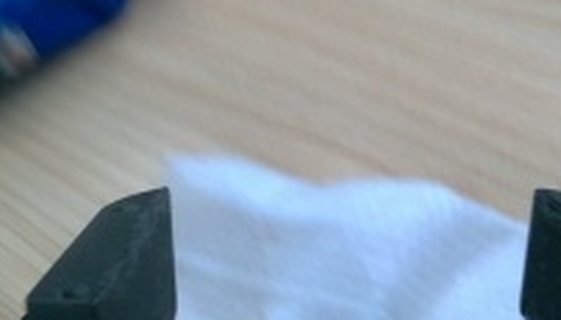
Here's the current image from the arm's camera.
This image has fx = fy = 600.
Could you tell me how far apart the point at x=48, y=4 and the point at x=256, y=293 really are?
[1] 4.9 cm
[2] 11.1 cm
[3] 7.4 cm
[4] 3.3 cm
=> [2] 11.1 cm
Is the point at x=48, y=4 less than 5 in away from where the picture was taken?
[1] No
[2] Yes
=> [1] No
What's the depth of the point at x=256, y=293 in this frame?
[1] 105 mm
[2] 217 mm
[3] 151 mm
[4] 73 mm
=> [3] 151 mm
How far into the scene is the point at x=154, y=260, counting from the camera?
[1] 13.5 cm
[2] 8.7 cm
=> [2] 8.7 cm
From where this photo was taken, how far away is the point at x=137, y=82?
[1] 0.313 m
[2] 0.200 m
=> [2] 0.200 m
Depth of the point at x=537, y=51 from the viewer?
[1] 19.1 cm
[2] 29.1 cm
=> [1] 19.1 cm
